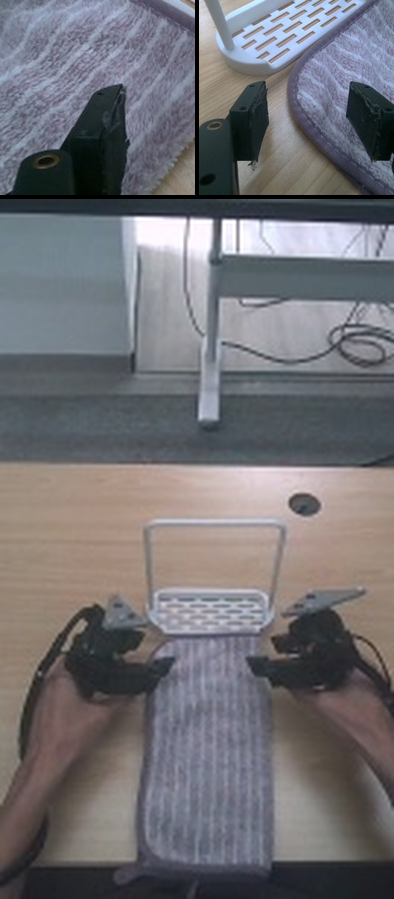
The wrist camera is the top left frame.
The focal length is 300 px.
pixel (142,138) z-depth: 117 mm
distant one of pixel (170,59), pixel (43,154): Pixel (170,59)
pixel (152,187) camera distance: 115 mm
